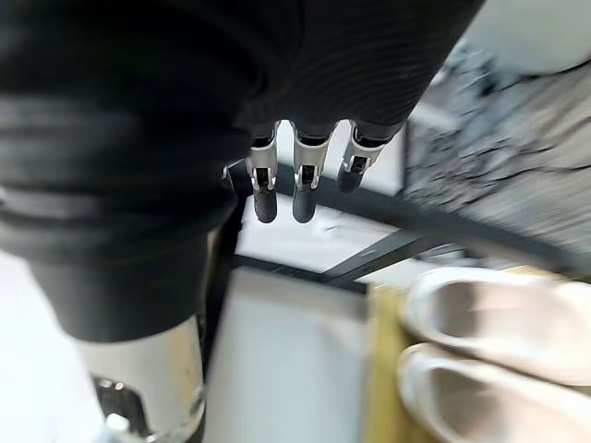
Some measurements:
what is distance of point (535, 368) to the camera
[inches] Round it. Answer: ~10 in
How far away does point (415, 388) sit from the point where this was shot? [inches] Round it. Answer: ~13 in
Could you estimate how far point (94, 353) is from the camera? [inches] Round it. Answer: ~3 in
What's the range from the camera to point (147, 352)? [inches] Round it. Answer: ~3 in
Does point (550, 247) lie farther from the camera than point (291, 88)? Answer: Yes
Tell me the distance between point (535, 368) and point (144, 281). [inches] Round it. Answer: ~13 in
How far is point (550, 247) to point (291, 88)? [inches] Round it. Answer: ~13 in
how far apart point (147, 352) and point (415, 388)
[inches] Round it. Answer: ~14 in
